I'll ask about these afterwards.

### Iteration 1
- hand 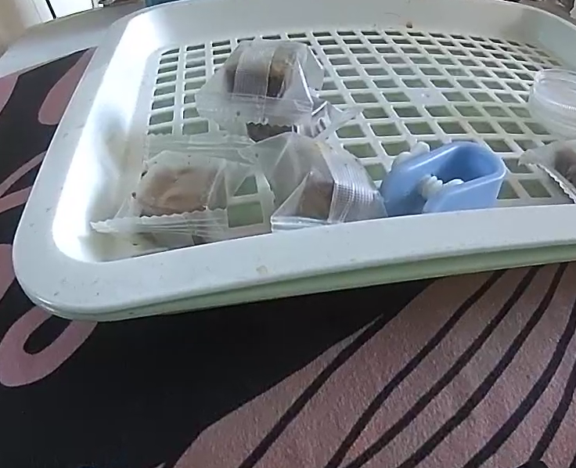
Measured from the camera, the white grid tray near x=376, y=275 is 10.9 centimetres away.

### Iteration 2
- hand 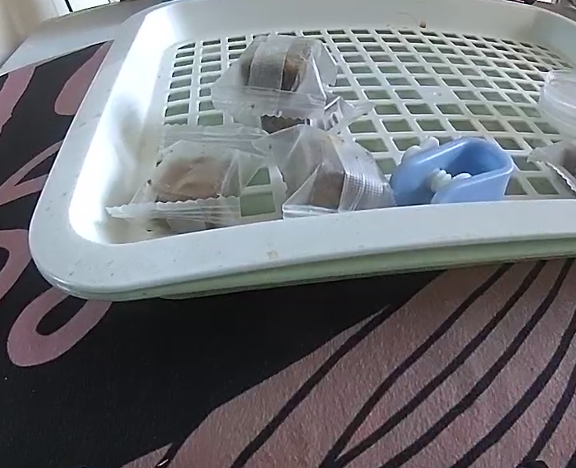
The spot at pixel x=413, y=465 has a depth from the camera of 10.6 centimetres.
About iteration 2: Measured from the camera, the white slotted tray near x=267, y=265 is 10.9 centimetres away.
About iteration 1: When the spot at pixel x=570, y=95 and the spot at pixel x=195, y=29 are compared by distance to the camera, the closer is the spot at pixel x=570, y=95.
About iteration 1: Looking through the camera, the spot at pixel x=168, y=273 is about 10.7 centimetres away.
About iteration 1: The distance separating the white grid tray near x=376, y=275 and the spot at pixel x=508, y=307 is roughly 6.2 centimetres.
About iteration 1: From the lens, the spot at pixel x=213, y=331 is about 13.9 centimetres away.
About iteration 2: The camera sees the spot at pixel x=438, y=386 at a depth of 12.3 centimetres.
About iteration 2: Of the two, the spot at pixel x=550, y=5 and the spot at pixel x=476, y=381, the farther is the spot at pixel x=550, y=5.
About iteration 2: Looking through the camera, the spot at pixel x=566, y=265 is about 15.6 centimetres away.
